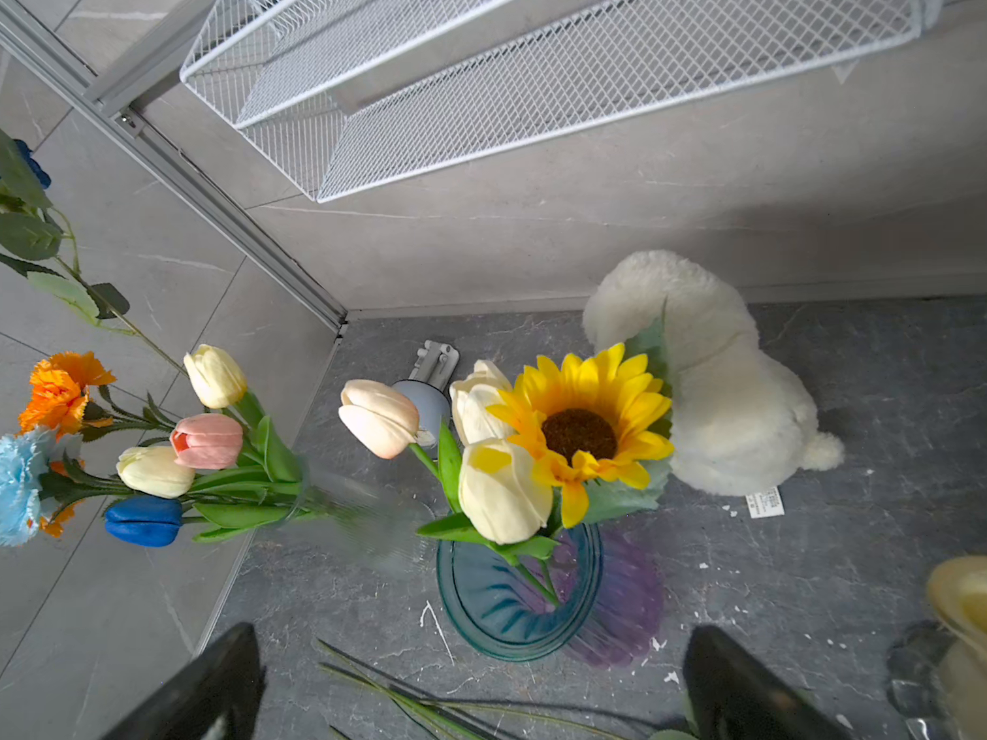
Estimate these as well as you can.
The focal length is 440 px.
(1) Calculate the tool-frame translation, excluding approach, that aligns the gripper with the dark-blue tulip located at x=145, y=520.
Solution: Left by 0.224 m and down by 0.112 m.
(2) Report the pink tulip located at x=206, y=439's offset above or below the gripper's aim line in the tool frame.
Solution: Down by 0.063 m.
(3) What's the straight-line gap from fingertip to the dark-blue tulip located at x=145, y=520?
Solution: ~0.297 m.
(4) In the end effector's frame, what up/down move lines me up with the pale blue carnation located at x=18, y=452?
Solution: Down by 0.061 m.
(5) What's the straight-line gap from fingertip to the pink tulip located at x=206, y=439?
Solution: ~0.258 m.
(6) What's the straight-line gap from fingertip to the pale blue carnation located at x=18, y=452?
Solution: ~0.329 m.
